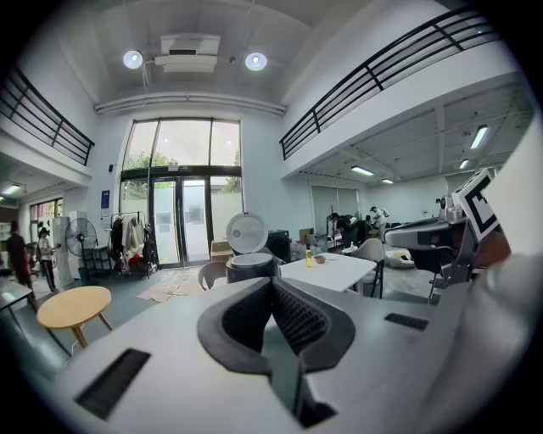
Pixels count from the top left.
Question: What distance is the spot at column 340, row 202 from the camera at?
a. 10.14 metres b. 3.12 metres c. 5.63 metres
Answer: c

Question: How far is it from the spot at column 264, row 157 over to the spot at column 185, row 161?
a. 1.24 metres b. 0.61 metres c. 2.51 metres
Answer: c

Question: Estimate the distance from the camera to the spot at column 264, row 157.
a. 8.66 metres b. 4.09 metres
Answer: b

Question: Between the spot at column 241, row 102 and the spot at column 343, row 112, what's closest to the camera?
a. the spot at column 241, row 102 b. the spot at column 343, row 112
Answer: b

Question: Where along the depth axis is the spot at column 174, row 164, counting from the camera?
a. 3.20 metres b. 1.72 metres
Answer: a

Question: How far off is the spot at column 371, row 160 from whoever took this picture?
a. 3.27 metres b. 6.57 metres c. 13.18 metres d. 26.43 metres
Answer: a

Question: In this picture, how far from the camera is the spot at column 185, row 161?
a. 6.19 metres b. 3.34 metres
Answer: b

